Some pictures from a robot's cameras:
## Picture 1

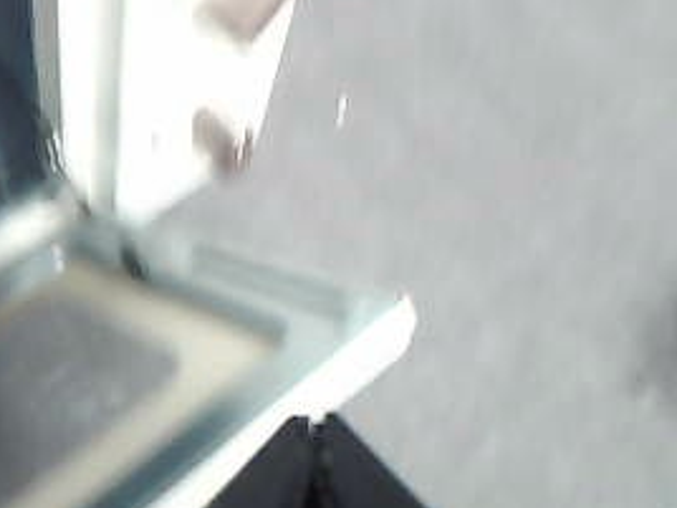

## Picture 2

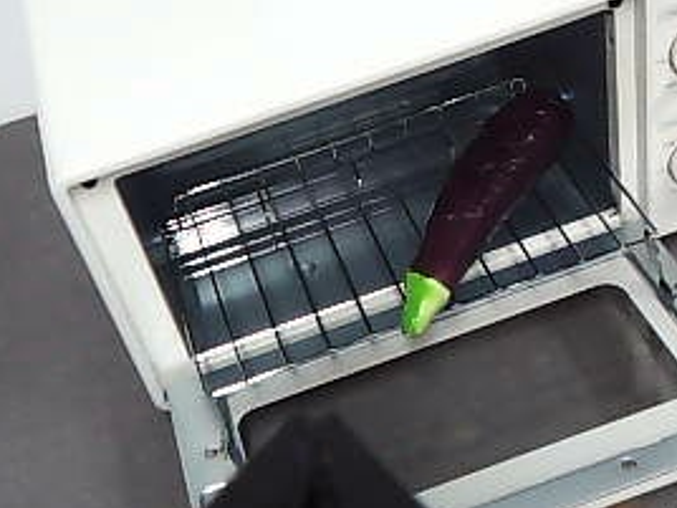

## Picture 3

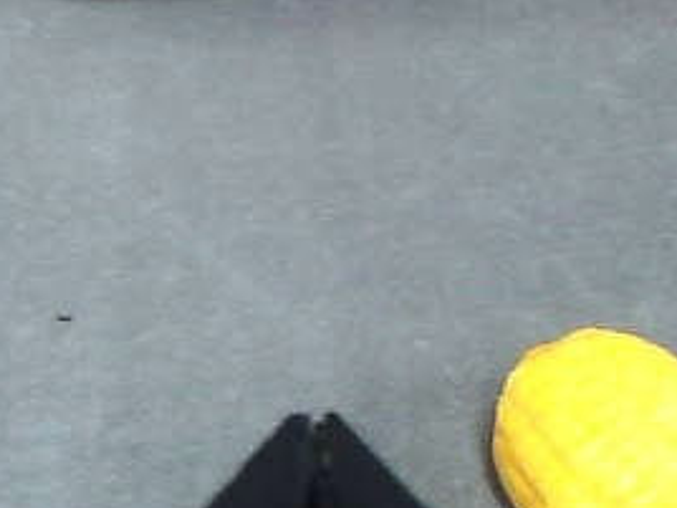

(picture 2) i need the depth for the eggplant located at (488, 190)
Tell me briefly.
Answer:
Maybe 60.1 cm.
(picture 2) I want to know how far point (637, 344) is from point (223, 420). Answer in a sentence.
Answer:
My estimate is 23.7 cm.
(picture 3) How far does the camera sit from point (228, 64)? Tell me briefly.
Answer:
Looks like 37.8 cm.
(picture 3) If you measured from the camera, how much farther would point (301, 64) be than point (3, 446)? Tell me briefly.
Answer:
Around 11.7 cm, I think.
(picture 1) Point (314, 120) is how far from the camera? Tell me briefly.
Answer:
Somewhere near 44.0 cm.
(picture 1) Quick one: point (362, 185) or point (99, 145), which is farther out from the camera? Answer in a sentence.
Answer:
Point (362, 185) is further.
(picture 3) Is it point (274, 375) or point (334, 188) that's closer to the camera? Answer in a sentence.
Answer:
I'd say point (274, 375).
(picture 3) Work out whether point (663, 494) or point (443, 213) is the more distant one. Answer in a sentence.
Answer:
Point (443, 213) is further away.
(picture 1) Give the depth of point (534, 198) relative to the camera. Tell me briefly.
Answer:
About 44.5 cm.
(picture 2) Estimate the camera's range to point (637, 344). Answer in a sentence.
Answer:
It's about 65.3 cm away.
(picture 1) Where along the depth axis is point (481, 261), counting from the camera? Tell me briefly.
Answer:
Depth: 43.0 cm.
